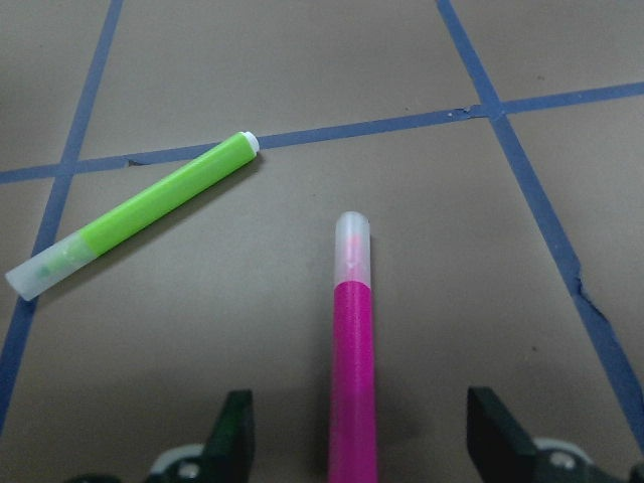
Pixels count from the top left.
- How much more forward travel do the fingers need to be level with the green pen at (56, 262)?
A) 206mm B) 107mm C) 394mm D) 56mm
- D
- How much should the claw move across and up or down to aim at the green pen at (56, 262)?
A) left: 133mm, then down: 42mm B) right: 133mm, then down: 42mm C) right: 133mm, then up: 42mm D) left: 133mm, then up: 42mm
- D
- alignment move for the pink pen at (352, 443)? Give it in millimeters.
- Left: 2mm, then down: 9mm.
